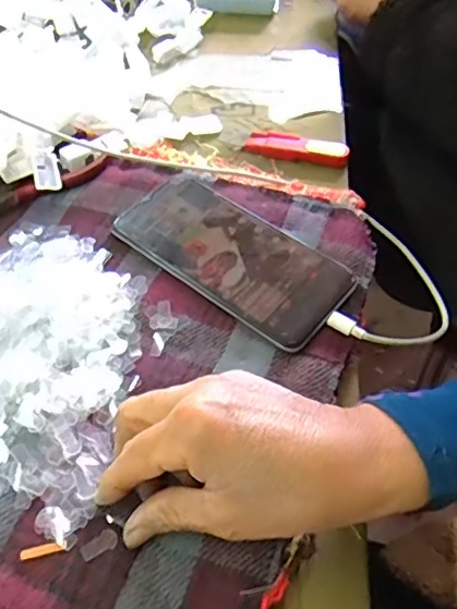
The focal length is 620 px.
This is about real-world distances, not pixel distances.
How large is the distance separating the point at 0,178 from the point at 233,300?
8.00 inches

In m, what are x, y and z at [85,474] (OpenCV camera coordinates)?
(-0.074, 0.087, 0.328)

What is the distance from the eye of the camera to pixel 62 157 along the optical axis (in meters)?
0.469

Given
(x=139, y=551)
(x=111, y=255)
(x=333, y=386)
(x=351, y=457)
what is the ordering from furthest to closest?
(x=111, y=255), (x=333, y=386), (x=139, y=551), (x=351, y=457)

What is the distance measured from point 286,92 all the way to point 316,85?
3.0cm

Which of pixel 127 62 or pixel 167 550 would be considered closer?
pixel 167 550

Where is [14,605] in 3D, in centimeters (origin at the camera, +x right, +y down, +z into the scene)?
(-9.7, 13.6, 29.4)

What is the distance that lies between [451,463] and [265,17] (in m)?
0.544

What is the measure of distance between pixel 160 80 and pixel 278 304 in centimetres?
30.1

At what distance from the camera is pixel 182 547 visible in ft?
1.011

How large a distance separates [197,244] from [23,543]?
0.668ft

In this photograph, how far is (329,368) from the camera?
366 millimetres

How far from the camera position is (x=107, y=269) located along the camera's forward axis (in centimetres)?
41.0

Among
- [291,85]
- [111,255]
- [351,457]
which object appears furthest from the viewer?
[291,85]

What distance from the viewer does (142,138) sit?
510mm

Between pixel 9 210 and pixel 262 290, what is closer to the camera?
pixel 262 290

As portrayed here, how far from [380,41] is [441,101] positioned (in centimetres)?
9.6

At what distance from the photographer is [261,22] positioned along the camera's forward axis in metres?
0.655

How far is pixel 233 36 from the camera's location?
63.9 cm

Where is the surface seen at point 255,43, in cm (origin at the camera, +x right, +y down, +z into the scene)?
(2.9, -27.4, 62.9)

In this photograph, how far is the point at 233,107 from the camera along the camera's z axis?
558 mm

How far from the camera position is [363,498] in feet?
0.887

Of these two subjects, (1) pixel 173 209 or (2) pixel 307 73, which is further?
(2) pixel 307 73
